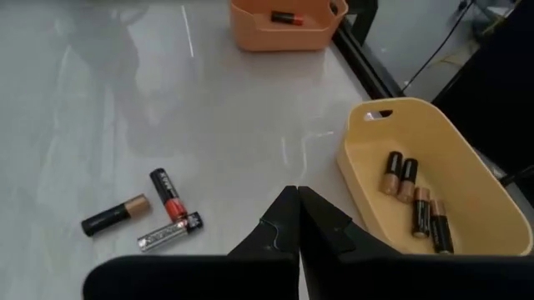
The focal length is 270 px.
Question: Looking at this photo, which direction (right or left) should the gripper shift to avoid the orange bin at pixel 249,30? Answer in JSON.
Answer: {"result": "right"}

Question: camera-relative depth of the yellow bin at pixel 476,180 versus the orange bin at pixel 249,30: farther or closer? Answer in JSON.
Answer: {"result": "closer"}

Question: If the robot picked up the orange bin at pixel 249,30, which horizontal direction would it need to carry it to reach the yellow bin at pixel 476,180? Answer in JSON.
Answer: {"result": "right"}

Question: To get the orange bin at pixel 249,30 onto the yellow bin at pixel 476,180, is the required image direction down or up? Answer in JSON.
Answer: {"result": "down"}

